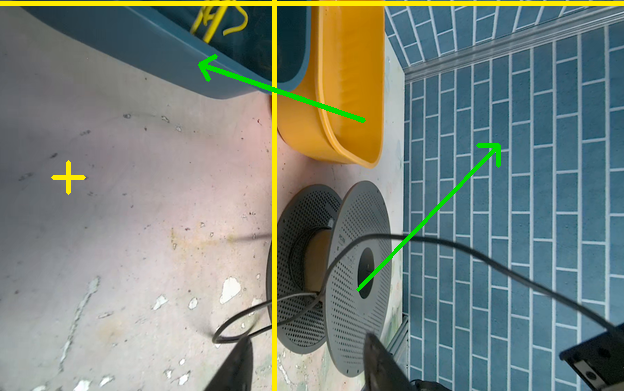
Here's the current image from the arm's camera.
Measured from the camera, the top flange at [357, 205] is 243 mm away.
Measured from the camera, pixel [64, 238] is 111 mm away.
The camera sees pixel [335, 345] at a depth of 195 mm.
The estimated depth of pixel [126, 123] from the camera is 135 mm.
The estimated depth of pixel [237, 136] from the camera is 201 mm.
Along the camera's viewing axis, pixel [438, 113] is 740 mm out.
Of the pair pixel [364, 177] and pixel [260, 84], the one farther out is pixel [364, 177].
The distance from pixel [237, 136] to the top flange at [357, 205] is 133 mm.
